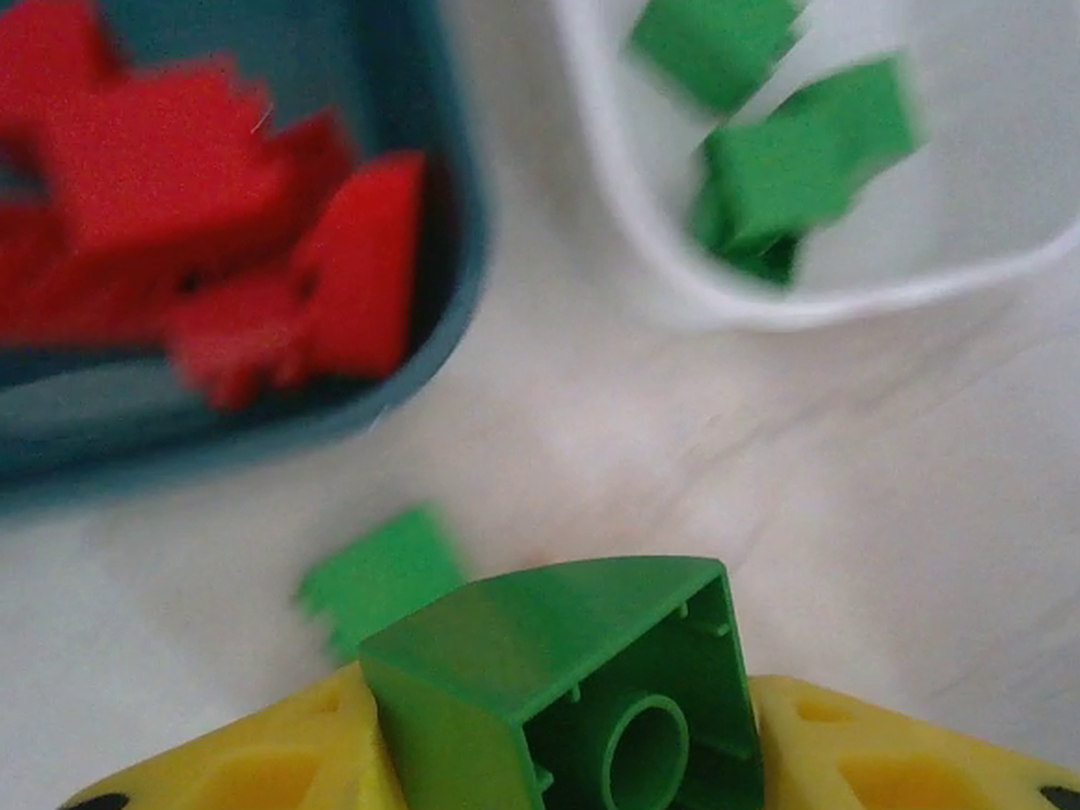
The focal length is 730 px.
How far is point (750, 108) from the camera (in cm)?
24.8
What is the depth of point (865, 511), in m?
0.25
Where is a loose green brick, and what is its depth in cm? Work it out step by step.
Location: (383, 576)
Edge pixels: (323, 619), (447, 536)
Size in the image = sqrt((447 - 323)**2 + (619 - 536)**2) = 149 px
Actual size ~ 3.9 cm
Depth = focal length * actual size / size in the image = 730 * 3.9 / 149 = 19.1 cm
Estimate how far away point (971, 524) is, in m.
0.27
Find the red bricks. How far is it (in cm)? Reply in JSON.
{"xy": [179, 197], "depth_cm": 14.9}
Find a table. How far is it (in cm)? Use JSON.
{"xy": [958, 550], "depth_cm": 26.3}
